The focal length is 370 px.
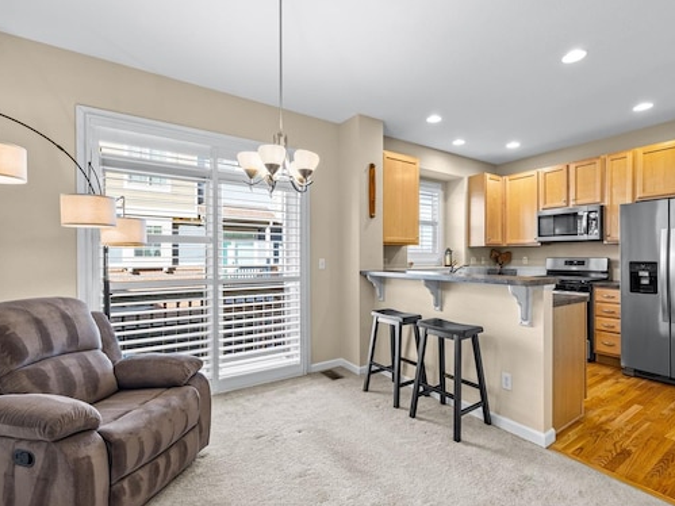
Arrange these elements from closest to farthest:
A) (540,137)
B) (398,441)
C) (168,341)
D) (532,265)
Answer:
(398,441)
(168,341)
(540,137)
(532,265)

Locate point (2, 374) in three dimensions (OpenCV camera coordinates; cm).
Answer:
(-161, 59, 190)

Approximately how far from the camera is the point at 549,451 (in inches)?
90.4

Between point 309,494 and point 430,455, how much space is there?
2.61 feet

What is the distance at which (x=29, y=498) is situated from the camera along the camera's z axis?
1.57 metres

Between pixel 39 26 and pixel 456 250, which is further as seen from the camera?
pixel 456 250

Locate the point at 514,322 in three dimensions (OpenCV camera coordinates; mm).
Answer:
(1270, 497, 2561)

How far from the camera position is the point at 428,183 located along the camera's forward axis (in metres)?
5.46

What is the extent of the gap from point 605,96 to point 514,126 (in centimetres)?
94

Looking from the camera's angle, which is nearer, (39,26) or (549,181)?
(39,26)

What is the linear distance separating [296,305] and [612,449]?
280 centimetres

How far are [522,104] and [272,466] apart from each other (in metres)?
3.72

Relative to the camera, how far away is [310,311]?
3.93m

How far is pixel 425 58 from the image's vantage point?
274cm

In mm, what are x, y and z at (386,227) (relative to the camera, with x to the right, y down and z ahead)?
(557, -279, 4118)

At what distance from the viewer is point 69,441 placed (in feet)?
5.19

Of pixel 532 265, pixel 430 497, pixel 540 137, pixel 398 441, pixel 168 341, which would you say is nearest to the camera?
pixel 430 497

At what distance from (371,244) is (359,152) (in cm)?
97

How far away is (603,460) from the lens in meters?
2.16

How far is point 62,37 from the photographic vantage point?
2662mm

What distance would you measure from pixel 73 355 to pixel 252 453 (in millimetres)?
1195

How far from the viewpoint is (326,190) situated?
159 inches

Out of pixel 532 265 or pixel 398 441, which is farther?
pixel 532 265
